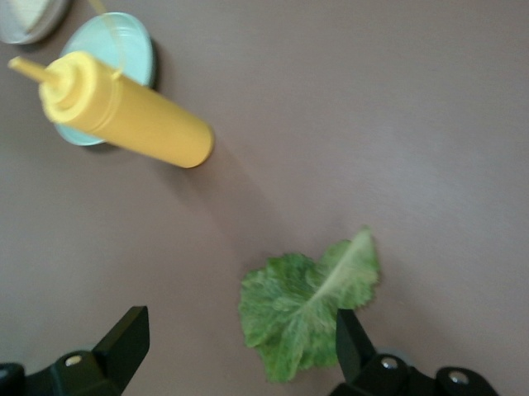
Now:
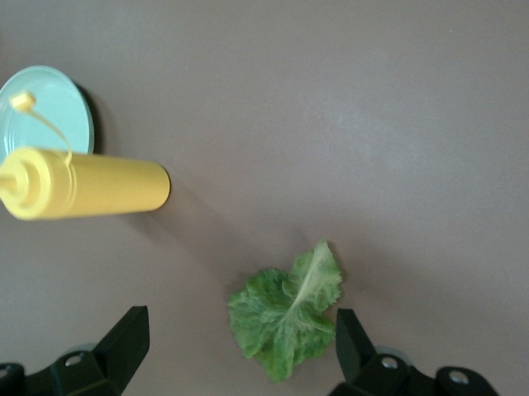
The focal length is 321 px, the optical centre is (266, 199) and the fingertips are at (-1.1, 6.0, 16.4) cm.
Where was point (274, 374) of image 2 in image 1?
[274, 373]
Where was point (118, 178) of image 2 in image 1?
[161, 115]
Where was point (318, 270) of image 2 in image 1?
[352, 261]
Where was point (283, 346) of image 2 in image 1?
[292, 342]
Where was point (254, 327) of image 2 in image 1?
[264, 314]
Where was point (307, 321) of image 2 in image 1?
[326, 319]
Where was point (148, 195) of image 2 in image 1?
[187, 147]
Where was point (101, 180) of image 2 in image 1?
[143, 109]
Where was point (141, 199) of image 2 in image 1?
[179, 148]
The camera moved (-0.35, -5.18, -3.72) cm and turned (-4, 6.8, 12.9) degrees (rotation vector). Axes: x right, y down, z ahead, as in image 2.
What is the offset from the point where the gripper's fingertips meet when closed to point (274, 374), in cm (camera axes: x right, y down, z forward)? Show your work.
In image 1: (274, 373)
Lens distortion: small
Corrected for the turn = (274, 373) rotated by (4, -6.8, -12.9) degrees = (271, 343)
Shift in y = 343 − 374 = -31 px
Pixels from centre = 343 − 199 = 144 px
Depth = (focal length × move down − pixels from centre × move ahead) / shift = (321 × (-5.18) − 144 × (-3.72)) / (-31) = (-1662.78 − (-535.68)) / (-31) = -1127.1 / (-31) = 36.4 cm
Right of the camera ≈ 0.9 cm
Down from the camera ≈ 20.2 cm
From the fingertips = (right, down, depth) − fingertips = (0.9, 20.2, 36.4) − (-1.1, 6.0, 16.4) = (2.0, 14.2, 20.0) cm
Between the fingers? no
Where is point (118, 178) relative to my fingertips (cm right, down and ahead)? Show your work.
In image 1: (161, 115)
Lens distortion: small
Corrected for the turn = (161, 115) rotated by (4, -6.8, -12.9) degrees = (94, 118)
Shift in y = 118 − 178 = -60 px
Pixels from centre = 118 − 199 = -81 px
Depth = (focal length × move down − pixels from centre × move ahead) / shift = (321 × (-5.18) − (-81) × (-3.72)) / (-60) = (-1662.78 − 301.32) / (-60) = -1964.1 / (-60) = 32.7 cm
Right of the camera = (x − centre x) × depth / focal length = (118 − 266) × 32.7 / 321 = -15.1 cm
Down from the camera = (y − centre y) × depth / focal length = (178 − 199) × 32.7 / 321 = -2.1 cm
From the fingertips = (right, down, depth) − fingertips = (-15.1, -2.1, 32.7) − (-1.1, 6.0, 16.4) = (-14.0, -8.1, 16.3) cm
Between the fingers? no
